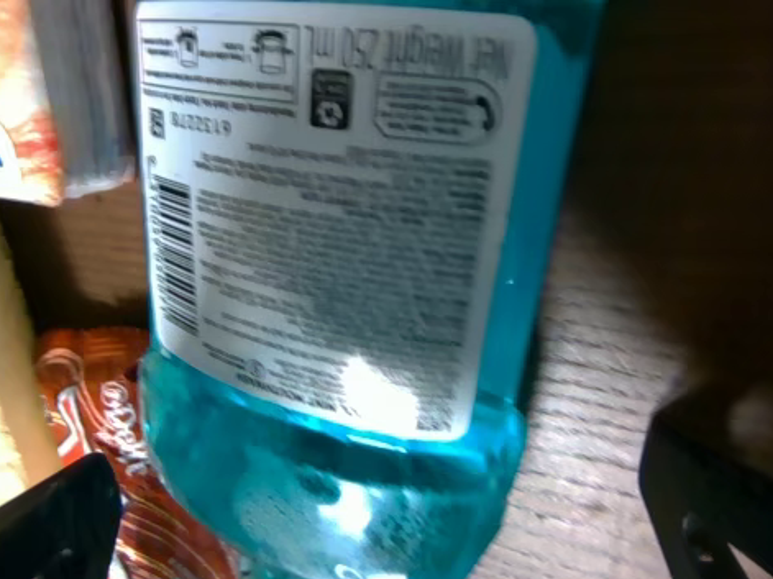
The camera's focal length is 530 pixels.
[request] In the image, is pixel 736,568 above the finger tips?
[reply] No.
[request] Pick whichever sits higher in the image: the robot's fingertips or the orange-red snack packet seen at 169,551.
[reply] The robot's fingertips.
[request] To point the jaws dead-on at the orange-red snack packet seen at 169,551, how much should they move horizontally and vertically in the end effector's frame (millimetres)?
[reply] Left 51 mm, down 46 mm.
